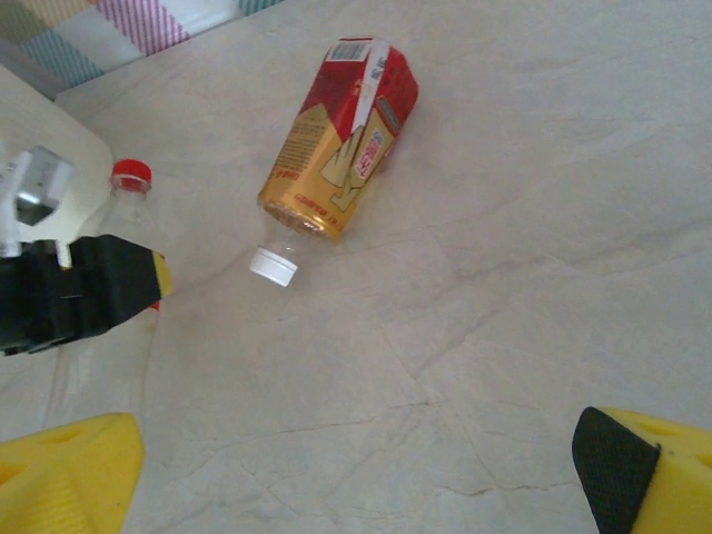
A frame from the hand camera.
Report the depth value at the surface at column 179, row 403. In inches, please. 13.6
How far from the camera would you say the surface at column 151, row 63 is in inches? 22.7
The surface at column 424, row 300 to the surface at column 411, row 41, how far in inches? 9.3
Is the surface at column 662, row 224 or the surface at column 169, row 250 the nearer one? surface at column 662, row 224
